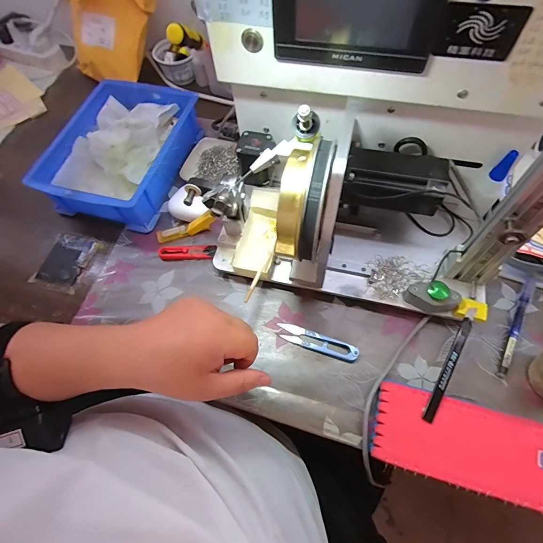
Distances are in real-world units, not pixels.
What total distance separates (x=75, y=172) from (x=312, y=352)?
1.470 ft

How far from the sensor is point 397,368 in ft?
1.332

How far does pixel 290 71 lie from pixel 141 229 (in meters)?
0.317

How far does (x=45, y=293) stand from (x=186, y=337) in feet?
1.079

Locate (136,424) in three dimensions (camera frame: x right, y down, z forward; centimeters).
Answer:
(-12.3, 13.9, 31.2)

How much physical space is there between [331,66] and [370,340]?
0.304 metres

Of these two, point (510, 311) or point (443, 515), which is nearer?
point (510, 311)

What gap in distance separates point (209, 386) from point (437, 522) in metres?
0.934

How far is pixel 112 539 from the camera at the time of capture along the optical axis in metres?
0.222

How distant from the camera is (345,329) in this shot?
0.433 m

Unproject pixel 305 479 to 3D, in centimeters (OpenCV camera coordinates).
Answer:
(3.9, 23.9, 39.4)

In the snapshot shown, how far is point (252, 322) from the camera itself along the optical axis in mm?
450

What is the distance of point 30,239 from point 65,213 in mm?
86

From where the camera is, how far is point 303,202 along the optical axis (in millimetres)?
290

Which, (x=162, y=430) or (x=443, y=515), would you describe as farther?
(x=443, y=515)

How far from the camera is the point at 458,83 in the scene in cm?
31.3

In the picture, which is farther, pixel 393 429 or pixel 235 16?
pixel 393 429

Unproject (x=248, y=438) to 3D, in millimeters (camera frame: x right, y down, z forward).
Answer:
(-25, 181, 371)

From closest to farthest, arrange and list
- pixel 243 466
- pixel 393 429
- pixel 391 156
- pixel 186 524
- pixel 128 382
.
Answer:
1. pixel 186 524
2. pixel 128 382
3. pixel 243 466
4. pixel 393 429
5. pixel 391 156

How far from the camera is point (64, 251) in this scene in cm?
51.3

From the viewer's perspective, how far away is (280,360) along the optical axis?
16.64 inches

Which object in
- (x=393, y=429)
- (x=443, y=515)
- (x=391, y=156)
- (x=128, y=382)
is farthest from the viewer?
(x=443, y=515)

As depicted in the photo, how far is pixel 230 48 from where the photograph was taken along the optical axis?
33.6 centimetres
